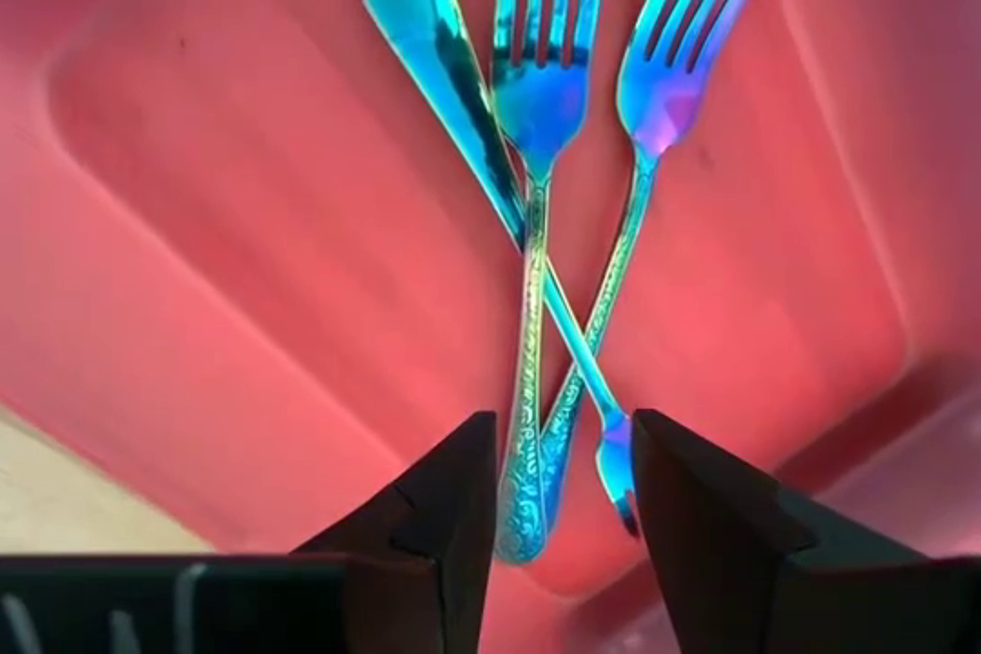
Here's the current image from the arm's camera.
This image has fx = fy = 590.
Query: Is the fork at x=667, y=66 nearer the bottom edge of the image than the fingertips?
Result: No.
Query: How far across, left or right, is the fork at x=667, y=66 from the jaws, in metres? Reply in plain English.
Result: Compared with the fingertips, the fork at x=667, y=66 sits off to the side by 0.029 metres to the right.
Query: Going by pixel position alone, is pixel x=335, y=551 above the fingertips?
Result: No.
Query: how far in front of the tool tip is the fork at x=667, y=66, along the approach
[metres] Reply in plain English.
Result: The forward distance from the fingertips along the tool axis to the fork at x=667, y=66 is 0.071 metres.
